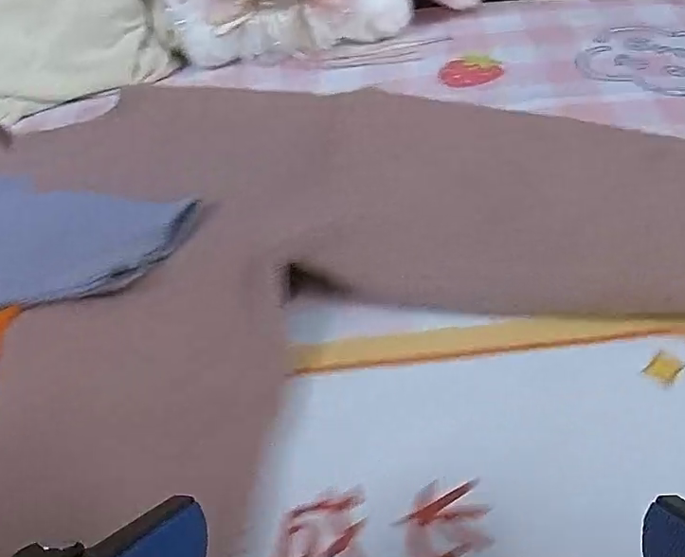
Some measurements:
The scene depth at the point at 639,187 is 276 millimeters.
The point at 494,520 and the point at 269,178 sit about 196 millimeters from each other.
The camera is separated from the point at 494,520 by 191 millimeters.
The distance between the lens and the point at 342,182 is 315 millimeters.
The point at 196,6 lies at roughly 440 millimeters from the camera.
In the real scene, the point at 512,404 and the point at 342,182 are separated by 137 millimeters, point to point.
